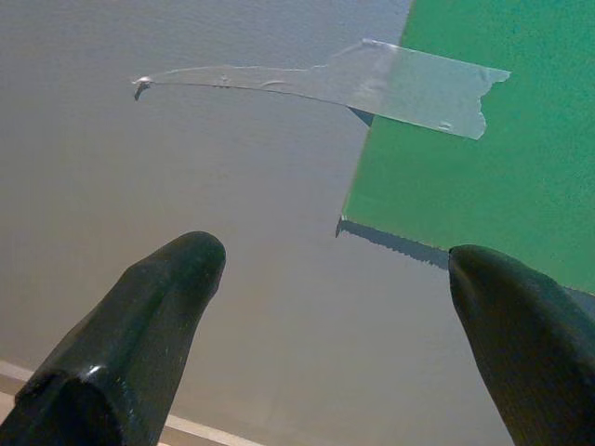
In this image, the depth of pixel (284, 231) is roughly 34.6 centimetres.
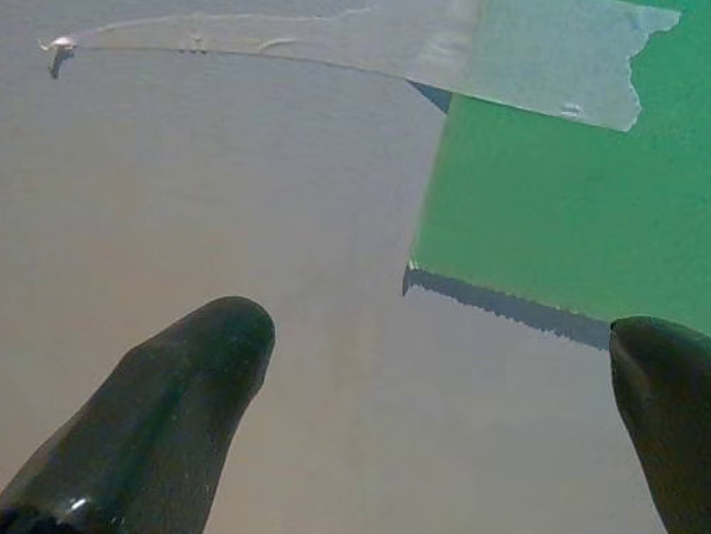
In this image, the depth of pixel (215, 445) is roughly 8.2 centimetres.
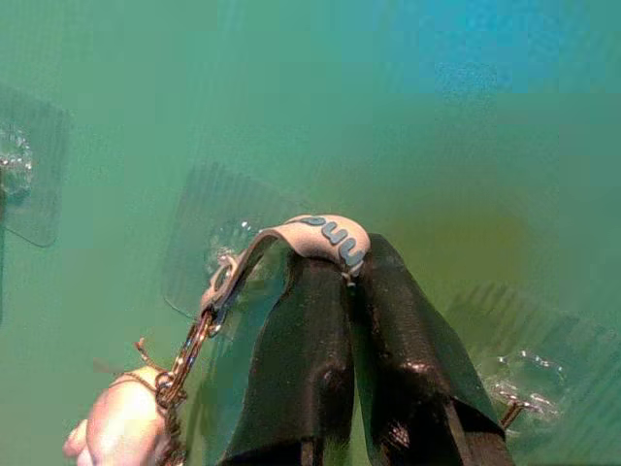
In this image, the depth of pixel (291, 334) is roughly 6.5 centimetres.
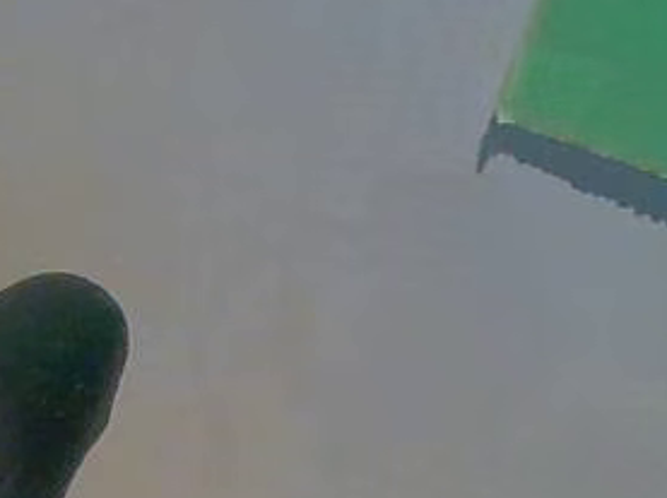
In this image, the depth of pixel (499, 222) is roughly 33.6 centimetres.
